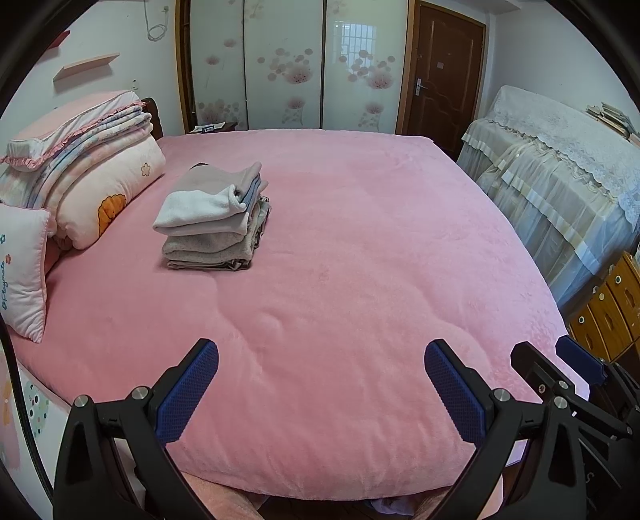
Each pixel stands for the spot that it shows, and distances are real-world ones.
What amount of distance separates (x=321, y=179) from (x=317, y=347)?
65.1 cm

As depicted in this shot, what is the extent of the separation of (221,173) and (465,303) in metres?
0.671

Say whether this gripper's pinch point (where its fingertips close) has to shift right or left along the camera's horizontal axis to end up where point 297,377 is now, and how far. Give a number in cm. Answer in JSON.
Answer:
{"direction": "left", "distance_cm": 3.1}

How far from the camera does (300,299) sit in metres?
0.473

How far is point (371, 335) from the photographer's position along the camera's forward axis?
416 millimetres

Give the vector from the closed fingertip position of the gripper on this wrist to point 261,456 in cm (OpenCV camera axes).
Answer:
(-7.8, 22.6, 14.1)

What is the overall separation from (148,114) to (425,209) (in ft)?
3.781

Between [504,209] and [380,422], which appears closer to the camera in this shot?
[380,422]

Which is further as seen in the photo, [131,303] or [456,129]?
[456,129]

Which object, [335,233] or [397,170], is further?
[397,170]

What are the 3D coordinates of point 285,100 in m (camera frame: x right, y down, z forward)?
(-0.289, -1.534, 1.823)

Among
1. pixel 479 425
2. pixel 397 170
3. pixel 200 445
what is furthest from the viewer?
pixel 397 170

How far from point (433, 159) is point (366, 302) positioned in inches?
39.95

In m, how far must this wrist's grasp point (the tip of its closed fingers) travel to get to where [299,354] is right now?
0.281

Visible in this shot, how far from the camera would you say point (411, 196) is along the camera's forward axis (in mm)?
778

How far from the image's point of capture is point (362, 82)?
5.442 feet

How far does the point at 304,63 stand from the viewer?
5.092 ft

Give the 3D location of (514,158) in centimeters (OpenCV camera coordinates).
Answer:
(121.6, -69.8, 104.0)

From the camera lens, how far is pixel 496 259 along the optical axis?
22.01 inches

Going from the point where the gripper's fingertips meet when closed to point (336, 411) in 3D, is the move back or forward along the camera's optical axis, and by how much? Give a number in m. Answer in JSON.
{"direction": "forward", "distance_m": 0.191}

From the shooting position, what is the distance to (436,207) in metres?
0.730

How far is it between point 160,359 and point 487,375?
23.59 inches

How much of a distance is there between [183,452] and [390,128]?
249.9 cm

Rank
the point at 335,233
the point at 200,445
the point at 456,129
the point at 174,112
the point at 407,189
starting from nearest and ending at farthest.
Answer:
the point at 200,445
the point at 335,233
the point at 407,189
the point at 174,112
the point at 456,129

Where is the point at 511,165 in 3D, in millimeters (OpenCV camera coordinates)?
(1197, -655, 1074)

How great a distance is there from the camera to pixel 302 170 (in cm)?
92.1

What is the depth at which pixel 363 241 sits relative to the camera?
1.964 feet
